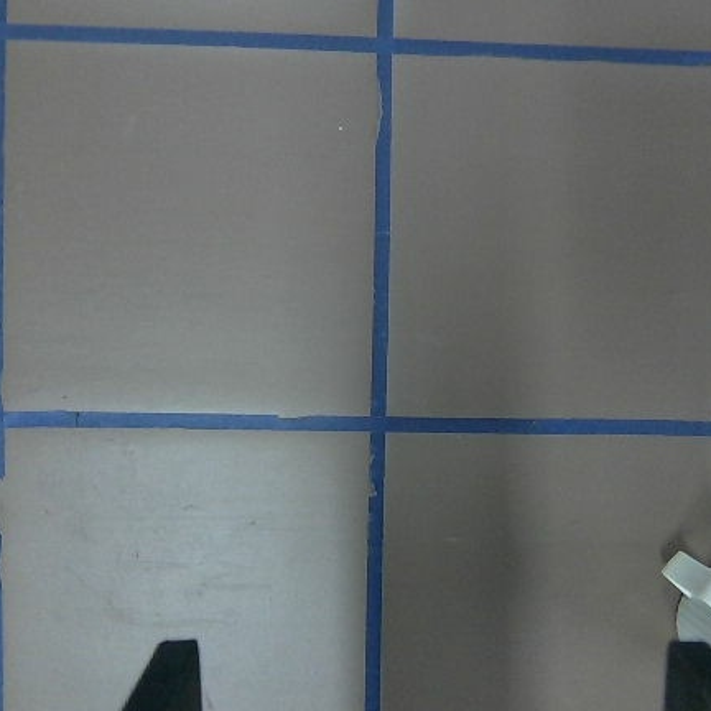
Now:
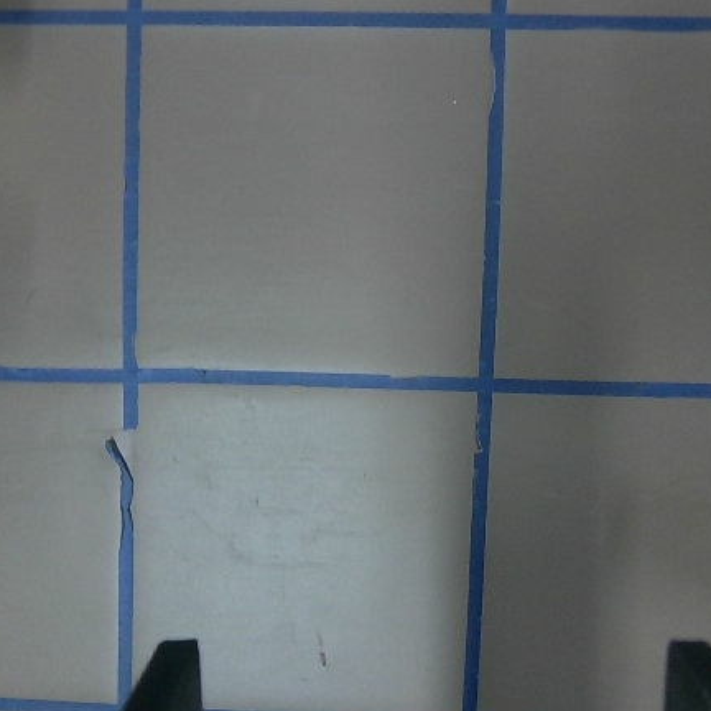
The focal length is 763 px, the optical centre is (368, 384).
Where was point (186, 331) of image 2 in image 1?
[57, 372]
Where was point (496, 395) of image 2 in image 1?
[389, 435]
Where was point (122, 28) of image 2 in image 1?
out of view
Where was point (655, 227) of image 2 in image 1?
[548, 260]
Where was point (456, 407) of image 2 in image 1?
[349, 448]
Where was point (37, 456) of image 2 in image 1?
out of view
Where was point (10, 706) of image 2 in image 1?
out of view
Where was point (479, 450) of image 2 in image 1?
[374, 493]
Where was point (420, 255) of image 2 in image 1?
[308, 290]
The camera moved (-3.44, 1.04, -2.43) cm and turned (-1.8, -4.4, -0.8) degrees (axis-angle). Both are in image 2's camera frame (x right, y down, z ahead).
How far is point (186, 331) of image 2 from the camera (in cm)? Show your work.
Match in image 1: (57, 372)
Lens distortion: small
Corrected for the turn = (57, 372) rotated by (1.8, 4.4, 0.8) degrees = (123, 345)
Shift in x = 123 - 186 = -63 px
Pixels from centre = 123 - 368 = -245 px
Depth = (focal length · move right - pixels from centre · move ahead) / shift = (763 · (-3.44) - (-245) · (-2.43)) / (-63) = (-2624.72 - 595.35) / (-63) = -3220.07 / (-63) = 51.1 cm
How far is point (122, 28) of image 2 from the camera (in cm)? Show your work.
Match in image 1: out of view, so can't triangulate
Depth ≈ 50.1 cm
